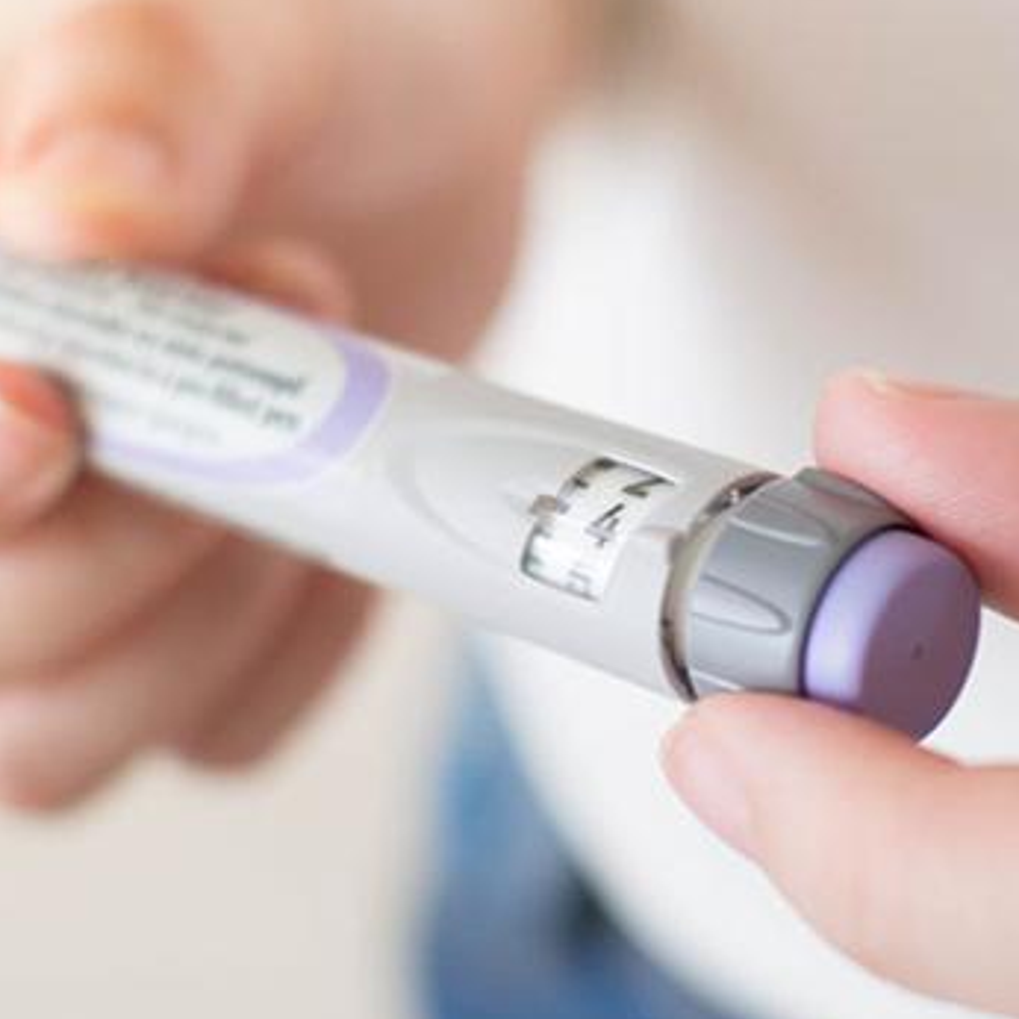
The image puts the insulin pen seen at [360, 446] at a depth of 327 millimeters.
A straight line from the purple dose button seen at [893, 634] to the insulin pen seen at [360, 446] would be 66 millimeters long.
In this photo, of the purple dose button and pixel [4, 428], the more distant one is pixel [4, 428].
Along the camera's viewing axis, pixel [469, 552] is 313 millimeters out.
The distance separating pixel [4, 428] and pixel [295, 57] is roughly 62 millimeters.
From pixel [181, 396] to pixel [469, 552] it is 50 millimeters.
